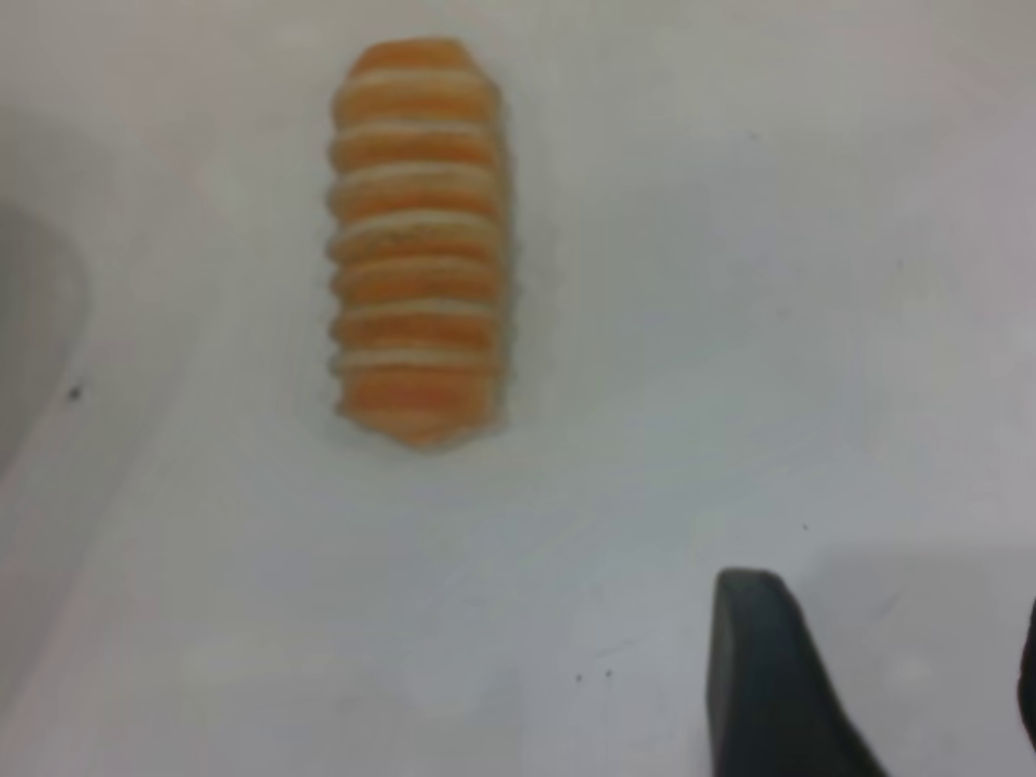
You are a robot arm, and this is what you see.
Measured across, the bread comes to sixty millimetres.
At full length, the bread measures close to one hundred forty-eight millimetres.
